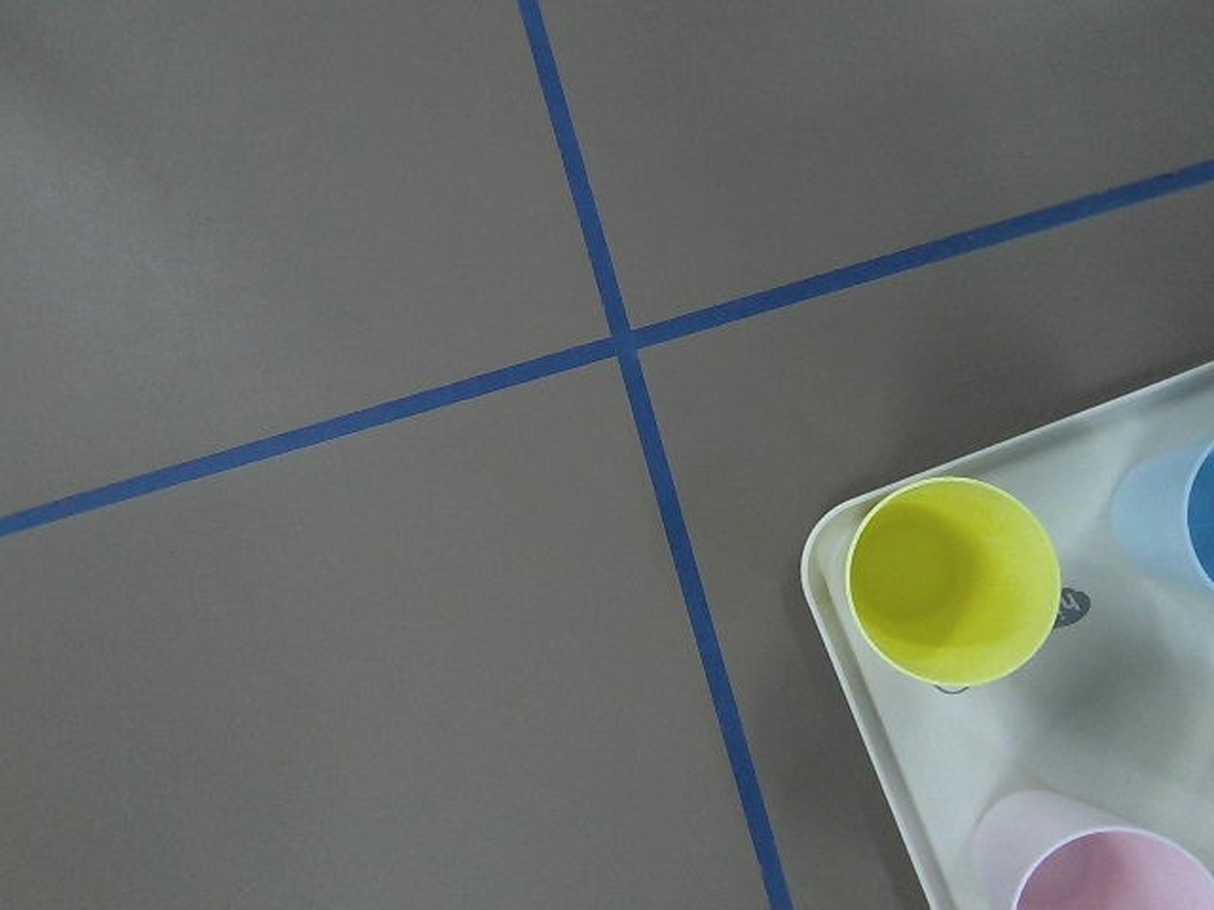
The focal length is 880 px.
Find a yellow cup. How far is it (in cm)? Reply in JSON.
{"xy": [955, 579], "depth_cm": 40.1}
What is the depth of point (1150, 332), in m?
0.405
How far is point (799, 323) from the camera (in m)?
0.423
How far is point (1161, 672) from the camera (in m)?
0.393
